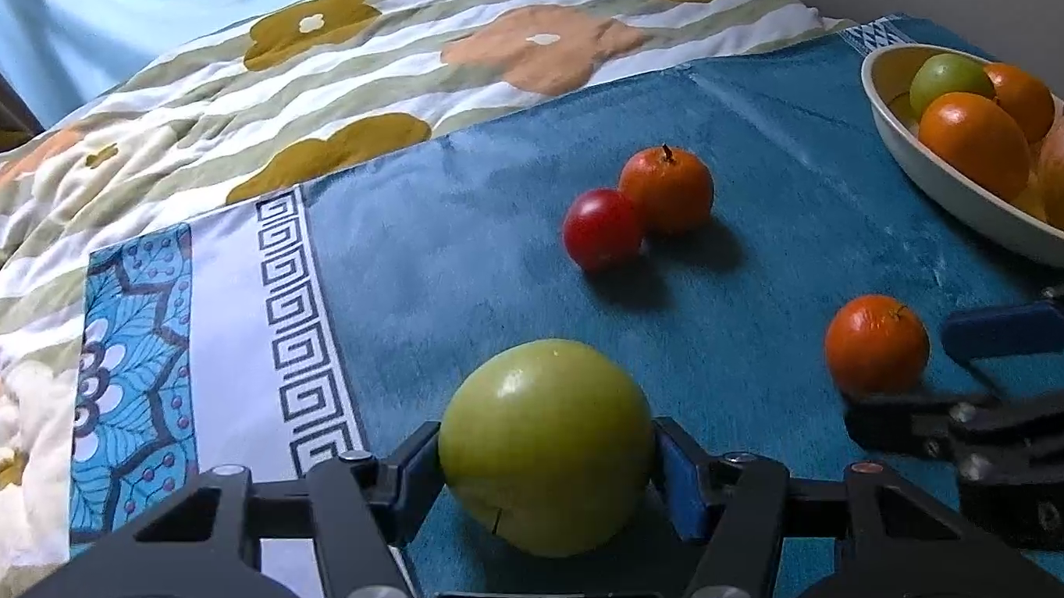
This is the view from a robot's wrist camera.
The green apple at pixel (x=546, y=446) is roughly 5 centimetres across.
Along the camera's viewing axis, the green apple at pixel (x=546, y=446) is 12 centimetres out.
